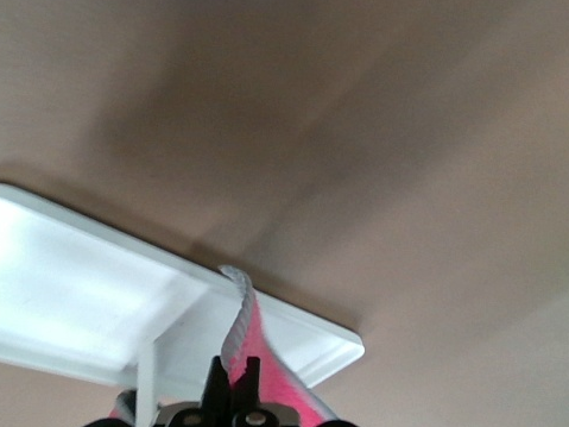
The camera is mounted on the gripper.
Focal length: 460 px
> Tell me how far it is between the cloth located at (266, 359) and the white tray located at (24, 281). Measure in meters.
0.118 m
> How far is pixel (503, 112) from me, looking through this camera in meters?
0.199 m
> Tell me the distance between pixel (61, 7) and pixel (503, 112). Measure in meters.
0.174 m
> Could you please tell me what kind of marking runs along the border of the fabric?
A grey band of trim runs along its edge.
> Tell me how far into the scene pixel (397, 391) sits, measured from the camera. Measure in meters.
0.390 m
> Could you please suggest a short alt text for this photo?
A gripper with pink, grey-edged fabric beside a white rectangular object against a plain beige surface.
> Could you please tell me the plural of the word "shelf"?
Shelves
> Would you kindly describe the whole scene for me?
A plain beige-brown surface with soft shadows fills most of the view. On the left is a white, shallow, tray-like object with a raised rim, part of it brightly lit. At the bottom, dark gripper parts are next to a piece of pink fabric with a grey border.
